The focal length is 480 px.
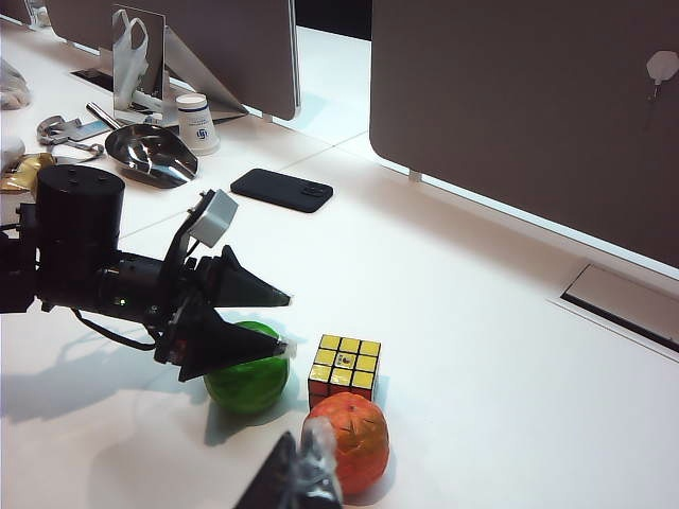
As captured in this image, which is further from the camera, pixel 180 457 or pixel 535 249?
pixel 535 249

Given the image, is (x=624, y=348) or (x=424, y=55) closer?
(x=624, y=348)

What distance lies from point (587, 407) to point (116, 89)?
108.1 centimetres

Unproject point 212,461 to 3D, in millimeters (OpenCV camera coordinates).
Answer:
(-115, 181, 421)

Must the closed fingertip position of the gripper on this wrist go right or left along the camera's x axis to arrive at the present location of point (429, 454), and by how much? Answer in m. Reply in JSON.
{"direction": "right", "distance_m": 0.083}

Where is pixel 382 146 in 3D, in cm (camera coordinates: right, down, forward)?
(6.5, -18.8, 85.1)

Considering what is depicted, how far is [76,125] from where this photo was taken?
1.029 metres

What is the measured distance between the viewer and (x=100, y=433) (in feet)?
1.453

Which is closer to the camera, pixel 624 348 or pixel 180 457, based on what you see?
pixel 180 457

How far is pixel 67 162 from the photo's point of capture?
90.4 centimetres

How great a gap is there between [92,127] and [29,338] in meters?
0.641

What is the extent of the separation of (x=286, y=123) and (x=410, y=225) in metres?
0.466

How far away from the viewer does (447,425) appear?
450 mm

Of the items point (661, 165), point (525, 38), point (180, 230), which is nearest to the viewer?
point (180, 230)

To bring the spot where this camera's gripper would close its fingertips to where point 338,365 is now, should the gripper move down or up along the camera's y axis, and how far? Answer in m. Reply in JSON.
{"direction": "down", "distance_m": 0.064}

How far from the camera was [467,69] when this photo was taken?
0.677 m

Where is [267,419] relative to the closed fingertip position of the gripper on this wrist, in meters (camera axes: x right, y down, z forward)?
(-0.064, 0.119, 0.359)

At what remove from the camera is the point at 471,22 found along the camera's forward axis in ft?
2.109

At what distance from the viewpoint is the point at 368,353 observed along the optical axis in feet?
1.458

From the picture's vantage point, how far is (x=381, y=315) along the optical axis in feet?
1.867

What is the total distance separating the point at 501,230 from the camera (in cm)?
71.7

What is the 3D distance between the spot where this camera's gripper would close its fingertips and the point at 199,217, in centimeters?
29.6

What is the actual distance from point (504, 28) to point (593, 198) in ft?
0.819

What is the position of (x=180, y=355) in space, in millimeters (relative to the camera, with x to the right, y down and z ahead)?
(-126, 79, 370)

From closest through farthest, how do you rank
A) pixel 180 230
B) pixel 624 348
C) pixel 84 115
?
1. pixel 180 230
2. pixel 624 348
3. pixel 84 115

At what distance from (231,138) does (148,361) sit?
1.944 ft

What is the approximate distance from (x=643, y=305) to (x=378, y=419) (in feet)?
1.291
